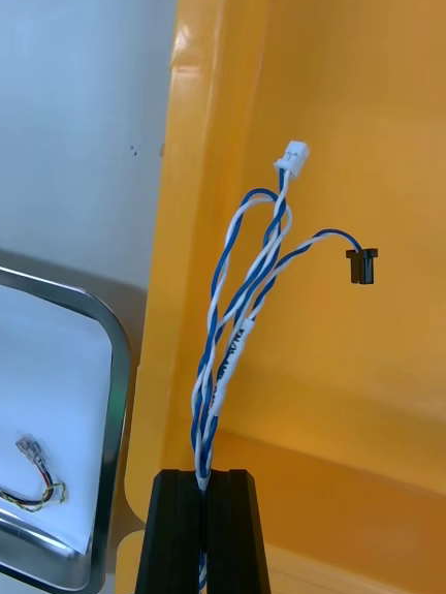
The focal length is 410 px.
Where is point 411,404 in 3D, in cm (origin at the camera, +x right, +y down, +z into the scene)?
(10.4, 5.9, 23.0)

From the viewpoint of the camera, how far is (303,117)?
0.635 ft

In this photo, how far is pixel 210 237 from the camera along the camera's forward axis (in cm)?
17.2

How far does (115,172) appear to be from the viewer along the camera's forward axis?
8.73 inches

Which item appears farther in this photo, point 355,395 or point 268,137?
point 355,395

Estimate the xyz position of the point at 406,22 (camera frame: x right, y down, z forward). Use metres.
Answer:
(0.079, -0.118, 0.173)

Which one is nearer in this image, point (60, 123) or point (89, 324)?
point (60, 123)

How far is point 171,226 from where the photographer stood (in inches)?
6.10

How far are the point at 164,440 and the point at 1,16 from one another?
0.234m

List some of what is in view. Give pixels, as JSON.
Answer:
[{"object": "black plug", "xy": [361, 263]}, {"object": "white plug", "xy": [294, 155]}]

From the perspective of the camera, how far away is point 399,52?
17.7 cm

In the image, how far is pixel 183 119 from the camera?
0.141m

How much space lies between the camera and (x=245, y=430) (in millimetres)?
257

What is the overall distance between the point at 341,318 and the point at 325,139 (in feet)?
0.303

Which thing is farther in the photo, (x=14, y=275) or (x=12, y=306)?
(x=12, y=306)

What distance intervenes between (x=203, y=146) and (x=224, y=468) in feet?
0.581

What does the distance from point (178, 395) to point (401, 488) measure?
0.151 m

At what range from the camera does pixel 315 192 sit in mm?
204
